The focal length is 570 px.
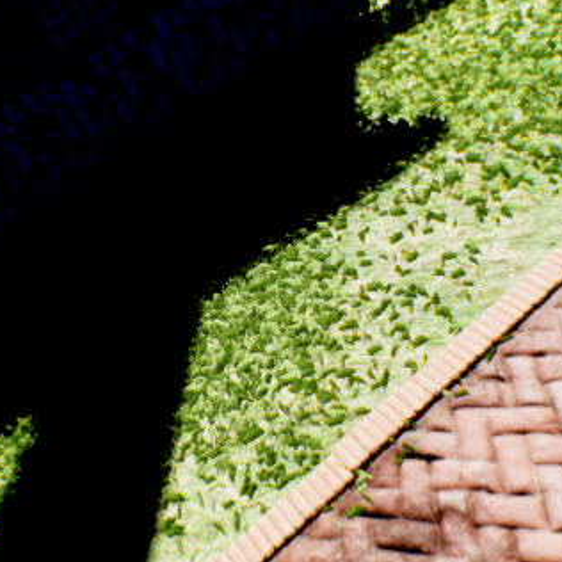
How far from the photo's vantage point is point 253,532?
310 cm

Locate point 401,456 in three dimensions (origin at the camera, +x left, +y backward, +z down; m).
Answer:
(-0.63, -3.20, 0.95)

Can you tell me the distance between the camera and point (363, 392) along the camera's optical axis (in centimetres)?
359

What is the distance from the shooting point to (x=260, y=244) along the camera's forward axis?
15.5 feet

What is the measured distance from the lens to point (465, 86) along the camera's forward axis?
528 cm

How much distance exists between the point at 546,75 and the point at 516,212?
1.69 m

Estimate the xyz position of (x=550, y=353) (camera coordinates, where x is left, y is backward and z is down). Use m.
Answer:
(-1.52, -3.43, 0.41)

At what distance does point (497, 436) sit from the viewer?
3.18 m

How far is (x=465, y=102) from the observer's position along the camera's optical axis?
17.0ft

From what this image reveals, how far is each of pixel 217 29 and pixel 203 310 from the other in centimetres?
373

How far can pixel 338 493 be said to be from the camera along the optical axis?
10.4 feet

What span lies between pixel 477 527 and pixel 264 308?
1.96 meters

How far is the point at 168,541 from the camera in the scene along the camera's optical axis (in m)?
3.26

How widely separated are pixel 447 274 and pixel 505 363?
32.8 inches

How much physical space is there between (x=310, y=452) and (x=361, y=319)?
103cm

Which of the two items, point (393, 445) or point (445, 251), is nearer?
point (393, 445)

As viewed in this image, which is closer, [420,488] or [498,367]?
[420,488]

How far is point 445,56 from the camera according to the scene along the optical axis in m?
5.96

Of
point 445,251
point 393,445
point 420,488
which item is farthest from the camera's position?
point 445,251

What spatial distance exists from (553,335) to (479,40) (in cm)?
384

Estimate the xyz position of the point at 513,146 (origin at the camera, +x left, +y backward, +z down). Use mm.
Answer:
(-1838, -4738, -1086)

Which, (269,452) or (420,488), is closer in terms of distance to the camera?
(420,488)

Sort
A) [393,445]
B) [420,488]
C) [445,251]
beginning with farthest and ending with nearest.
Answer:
[445,251], [393,445], [420,488]
